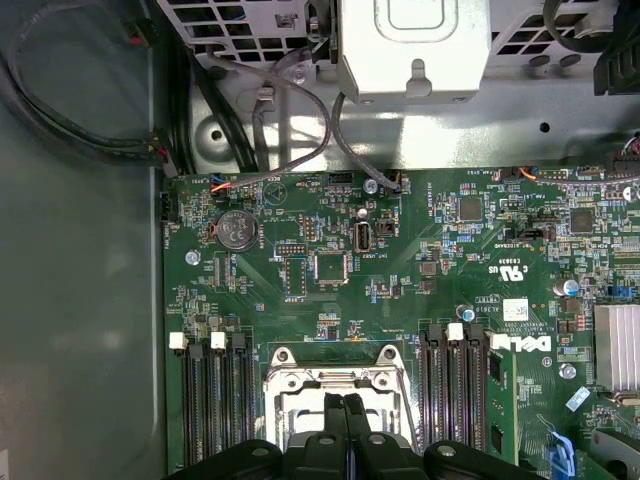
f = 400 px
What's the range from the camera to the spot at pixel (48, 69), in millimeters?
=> 127
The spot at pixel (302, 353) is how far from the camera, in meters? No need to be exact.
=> 0.21
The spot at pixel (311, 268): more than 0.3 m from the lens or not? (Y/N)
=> N.
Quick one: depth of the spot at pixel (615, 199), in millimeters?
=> 205
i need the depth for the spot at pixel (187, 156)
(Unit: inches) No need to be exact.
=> 9
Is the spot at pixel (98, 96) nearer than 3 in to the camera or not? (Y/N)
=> N.
